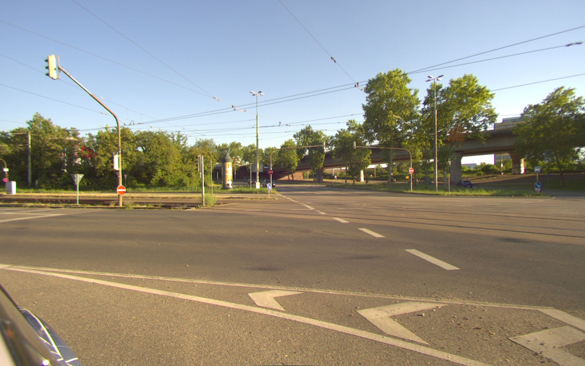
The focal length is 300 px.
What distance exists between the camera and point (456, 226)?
9874mm

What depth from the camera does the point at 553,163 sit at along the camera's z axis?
50.7m

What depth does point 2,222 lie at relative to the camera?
1209 centimetres

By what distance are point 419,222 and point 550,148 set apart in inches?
2282

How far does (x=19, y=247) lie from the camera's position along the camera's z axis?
7.21 metres

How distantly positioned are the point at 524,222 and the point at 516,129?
6140cm

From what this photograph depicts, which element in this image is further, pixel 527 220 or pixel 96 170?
pixel 96 170

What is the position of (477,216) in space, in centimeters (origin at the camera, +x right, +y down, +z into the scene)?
(789, 139, 1262)

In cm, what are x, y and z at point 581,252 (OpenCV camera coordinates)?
(582, 135, 603)

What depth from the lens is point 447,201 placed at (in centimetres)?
2349

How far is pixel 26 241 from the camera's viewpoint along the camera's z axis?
807 cm

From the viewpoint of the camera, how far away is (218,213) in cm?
1525

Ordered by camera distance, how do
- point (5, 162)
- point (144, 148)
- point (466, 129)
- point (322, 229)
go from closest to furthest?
point (322, 229) < point (466, 129) < point (144, 148) < point (5, 162)

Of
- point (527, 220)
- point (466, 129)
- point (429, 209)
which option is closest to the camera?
point (527, 220)

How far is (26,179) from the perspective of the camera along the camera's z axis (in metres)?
61.1

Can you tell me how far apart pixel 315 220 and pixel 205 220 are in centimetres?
430

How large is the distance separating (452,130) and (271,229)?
47.6 metres

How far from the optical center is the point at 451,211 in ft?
49.0

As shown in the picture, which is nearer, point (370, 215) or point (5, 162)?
point (370, 215)

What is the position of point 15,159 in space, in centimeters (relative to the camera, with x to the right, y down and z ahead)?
(-5419, -425, 6059)

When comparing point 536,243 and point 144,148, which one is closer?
point 536,243

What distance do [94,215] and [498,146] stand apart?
8445cm

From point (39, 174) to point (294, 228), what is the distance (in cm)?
7218
